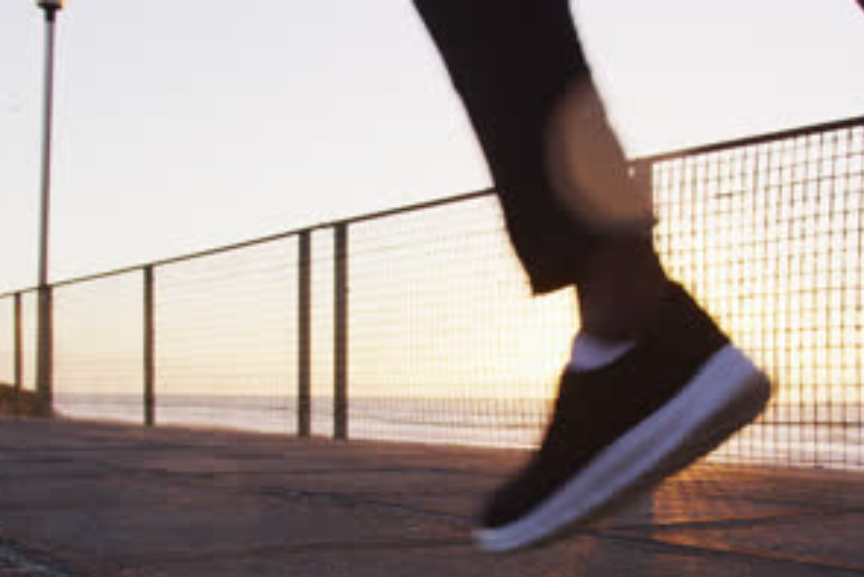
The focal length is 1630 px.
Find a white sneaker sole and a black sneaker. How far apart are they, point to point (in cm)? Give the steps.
White sneaker sole: at (645, 452), depth ≈ 138.8 cm
Black sneaker: at (628, 429), depth ≈ 139.6 cm
Gap in the image plane ≈ 2.4 cm
Depth gap = 139.6 - 138.8 = 0.8 cm
Distance = sqrt(gap in the image plane^2 + depth gap^2) = sqrt(2.4^2 + 0.8^2) = 2.5 cm
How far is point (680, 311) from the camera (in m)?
1.412
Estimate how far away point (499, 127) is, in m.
1.384
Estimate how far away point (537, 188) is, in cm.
137.9
